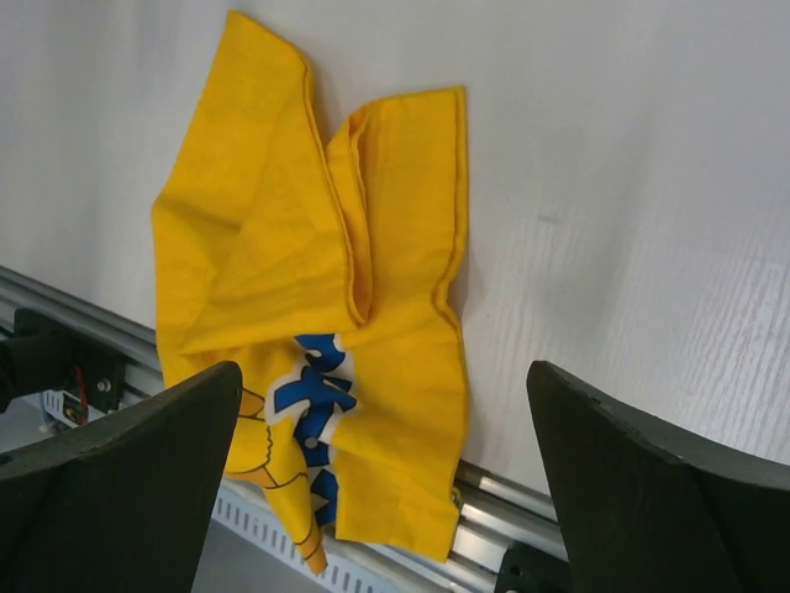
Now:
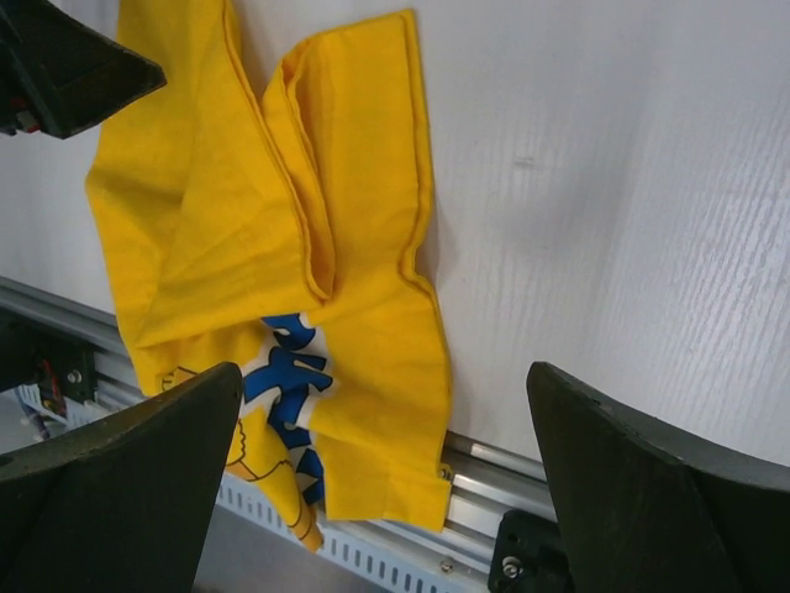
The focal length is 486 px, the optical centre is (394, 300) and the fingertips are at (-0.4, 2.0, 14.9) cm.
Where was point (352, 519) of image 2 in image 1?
[359, 541]
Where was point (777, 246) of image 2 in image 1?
[765, 303]
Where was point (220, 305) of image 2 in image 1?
[264, 320]
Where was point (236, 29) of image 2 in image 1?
[313, 89]
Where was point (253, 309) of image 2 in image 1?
[294, 326]
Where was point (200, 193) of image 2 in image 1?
[259, 221]
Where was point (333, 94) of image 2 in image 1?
[388, 148]
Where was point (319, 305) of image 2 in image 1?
[355, 328]
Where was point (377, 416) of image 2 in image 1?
[396, 437]
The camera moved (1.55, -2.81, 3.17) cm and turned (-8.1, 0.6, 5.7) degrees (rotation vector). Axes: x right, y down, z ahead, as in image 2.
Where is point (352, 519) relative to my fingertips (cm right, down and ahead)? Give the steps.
Match in image 1: (359, 541)
Lens distortion: small
Without the rotation = (359, 541) rotated by (8.1, -0.6, -5.7) degrees = (375, 463)
Disparity in y = 463 − 519 = -56 px
Pixels from centre = 463 − 300 = 163 px
Depth = (focal length × move down − pixels from centre × move ahead) / disparity = (486 × (-2.81) − 163 × 3.17) / (-56) = (-1365.66 − 516.71) / (-56) = -1882.37 / (-56) = 33.6 cm
Right of the camera = (x − centre x) × depth / focal length = (352 − 394) × 33.6 / 486 = -2.9 cm
Down from the camera = (y − centre y) × depth / focal length = (519 − 300) × 33.6 / 486 = 15.1 cm
From the fingertips = (right, down, depth) − fingertips = (-2.9, 15.1, 33.6) − (-0.4, 2.0, 14.9) = (-2.5, 13.1, 18.7) cm
Is that point where the fingertips would close? no
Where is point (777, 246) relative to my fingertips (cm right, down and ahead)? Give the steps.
Match in image 1: (765, 303)
Lens distortion: small
Without the rotation = (765, 303) rotated by (8.1, -0.6, -5.7) degrees = (757, 197)
Disparity in y = 197 − 246 = -49 px
Pixels from centre = 197 − 300 = -103 px
Depth = (focal length × move down − pixels from centre × move ahead) / disparity = (486 × (-2.81) − (-103) × 3.17) / (-49) = (-1365.66 − (-326.51)) / (-49) = -1039.15 / (-49) = 21.2 cm
Right of the camera ≈ 17.0 cm
Down from the camera ≈ -2.4 cm
From the fingertips = (right, down, depth) − fingertips = (17.0, -2.4, 21.2) − (-0.4, 2.0, 14.9) = (17.4, -4.4, 6.3) cm
Is that point where the fingertips would close? no
